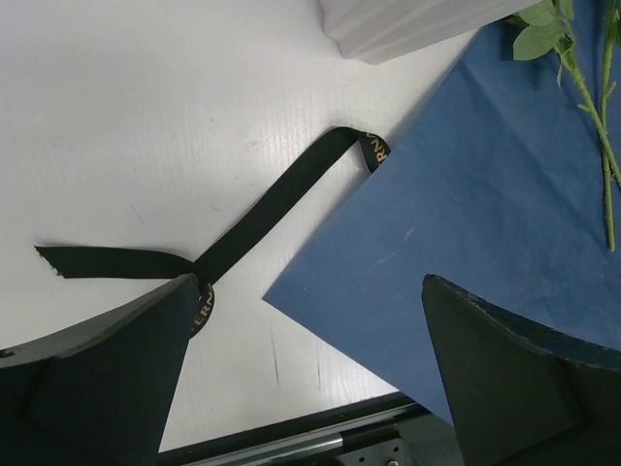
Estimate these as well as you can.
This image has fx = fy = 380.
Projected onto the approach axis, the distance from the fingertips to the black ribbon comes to 8.3 cm.
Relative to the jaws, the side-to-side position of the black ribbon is 17.6 cm to the left.
